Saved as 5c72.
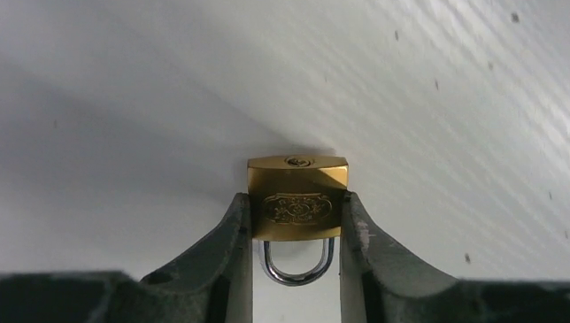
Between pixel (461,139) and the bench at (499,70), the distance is 1.2 in.
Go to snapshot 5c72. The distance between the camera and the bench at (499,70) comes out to 5.4 in.
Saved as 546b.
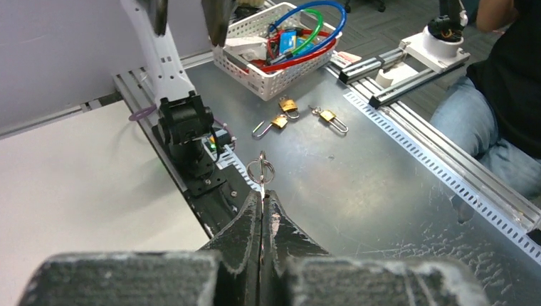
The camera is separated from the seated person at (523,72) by 29.9 in.
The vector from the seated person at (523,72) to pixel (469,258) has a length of 20.4 in.
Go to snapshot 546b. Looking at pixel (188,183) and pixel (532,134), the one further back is pixel (532,134).
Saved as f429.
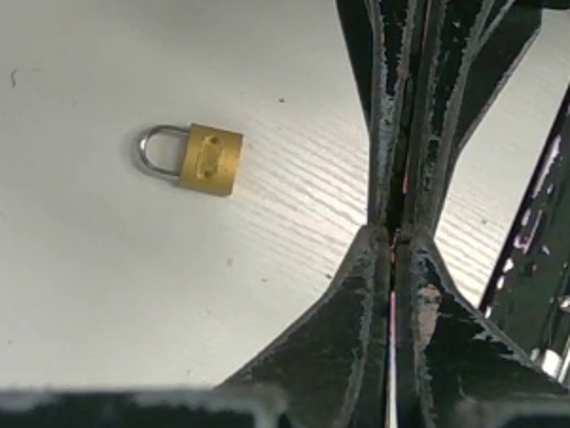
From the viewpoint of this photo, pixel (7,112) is 18.9 in away.
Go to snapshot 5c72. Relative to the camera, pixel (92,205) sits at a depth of 6.2 in.
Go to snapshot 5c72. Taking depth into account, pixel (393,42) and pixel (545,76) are 2.4 in apart.
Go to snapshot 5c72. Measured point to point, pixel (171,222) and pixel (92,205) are 1.2 in apart.
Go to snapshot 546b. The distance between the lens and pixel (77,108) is 27.2 in.
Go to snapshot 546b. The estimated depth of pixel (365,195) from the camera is 23.8 in.
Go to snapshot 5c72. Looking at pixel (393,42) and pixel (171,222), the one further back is pixel (171,222).
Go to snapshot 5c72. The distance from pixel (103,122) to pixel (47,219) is 2.1 in.
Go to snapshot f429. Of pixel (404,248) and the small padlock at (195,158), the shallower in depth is pixel (404,248).
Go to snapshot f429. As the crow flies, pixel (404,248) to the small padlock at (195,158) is 14.4 in.
